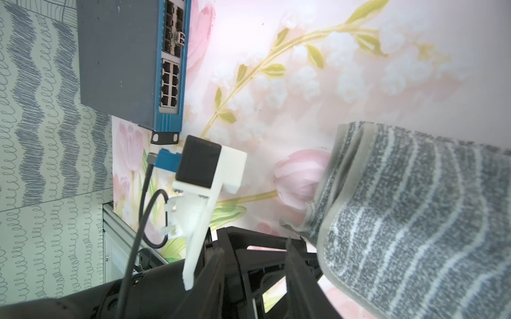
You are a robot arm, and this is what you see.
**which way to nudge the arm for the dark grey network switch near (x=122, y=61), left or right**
left

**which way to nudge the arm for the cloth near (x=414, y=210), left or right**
right

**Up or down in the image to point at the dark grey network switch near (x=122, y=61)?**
up

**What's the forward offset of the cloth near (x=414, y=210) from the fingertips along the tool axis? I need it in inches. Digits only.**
1.4

